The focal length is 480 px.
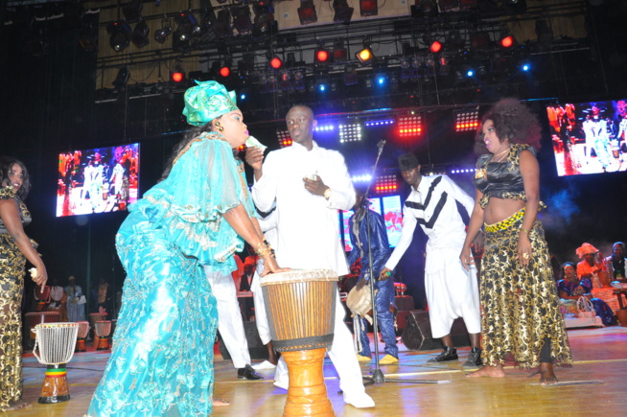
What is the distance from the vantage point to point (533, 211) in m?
3.73

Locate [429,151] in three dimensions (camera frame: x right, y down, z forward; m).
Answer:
(3.30, -1.60, 13.55)

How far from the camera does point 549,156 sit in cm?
1329

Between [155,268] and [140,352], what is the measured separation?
398 mm

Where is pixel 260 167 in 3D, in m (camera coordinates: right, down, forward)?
(-0.40, -0.31, 3.58)

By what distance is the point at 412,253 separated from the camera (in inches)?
570

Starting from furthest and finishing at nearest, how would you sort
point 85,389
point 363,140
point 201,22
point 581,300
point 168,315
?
point 363,140
point 201,22
point 581,300
point 85,389
point 168,315

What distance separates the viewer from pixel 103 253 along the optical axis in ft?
52.9

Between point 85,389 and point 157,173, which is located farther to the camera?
point 157,173

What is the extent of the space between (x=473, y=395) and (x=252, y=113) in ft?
36.3

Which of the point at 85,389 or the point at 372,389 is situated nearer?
the point at 372,389

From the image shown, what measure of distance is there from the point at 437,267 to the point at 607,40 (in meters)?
11.0

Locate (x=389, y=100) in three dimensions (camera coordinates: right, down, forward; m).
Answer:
(2.06, -2.93, 12.95)

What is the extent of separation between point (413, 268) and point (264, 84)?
696 cm

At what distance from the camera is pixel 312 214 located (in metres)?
3.53

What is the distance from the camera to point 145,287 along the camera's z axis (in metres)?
2.38

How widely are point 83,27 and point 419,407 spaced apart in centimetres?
1213

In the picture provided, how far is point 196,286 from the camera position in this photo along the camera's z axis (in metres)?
2.61

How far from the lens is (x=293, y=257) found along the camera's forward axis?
3471 millimetres

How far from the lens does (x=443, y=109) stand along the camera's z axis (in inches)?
496

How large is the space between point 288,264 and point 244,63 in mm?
10064

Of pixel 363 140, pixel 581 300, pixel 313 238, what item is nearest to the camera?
pixel 313 238
